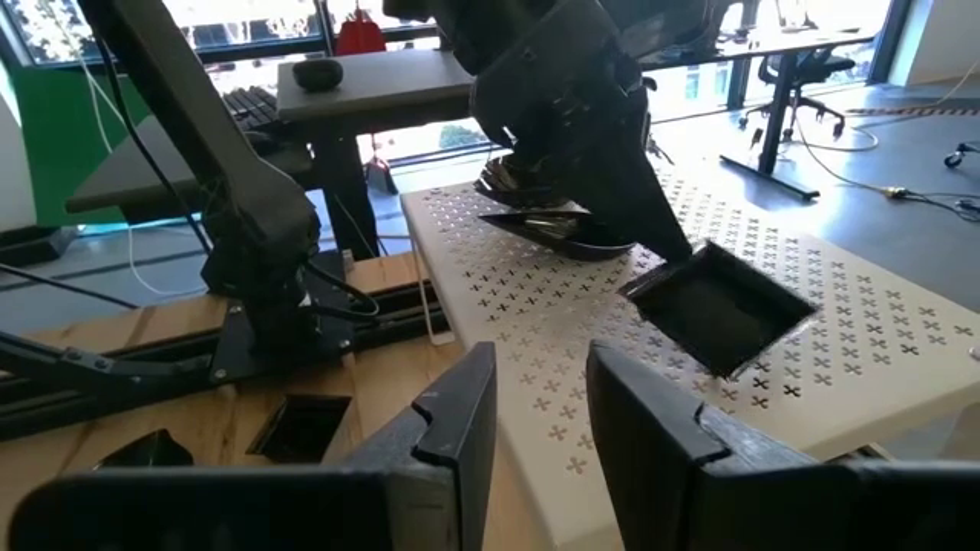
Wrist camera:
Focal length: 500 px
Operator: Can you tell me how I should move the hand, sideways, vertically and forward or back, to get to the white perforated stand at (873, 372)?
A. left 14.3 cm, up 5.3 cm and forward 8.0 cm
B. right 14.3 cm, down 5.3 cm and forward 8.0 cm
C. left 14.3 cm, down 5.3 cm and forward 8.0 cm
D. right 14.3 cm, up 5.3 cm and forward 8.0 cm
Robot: B
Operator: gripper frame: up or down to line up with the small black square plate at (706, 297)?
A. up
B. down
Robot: B
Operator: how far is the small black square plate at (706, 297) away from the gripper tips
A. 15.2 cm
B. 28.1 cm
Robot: A
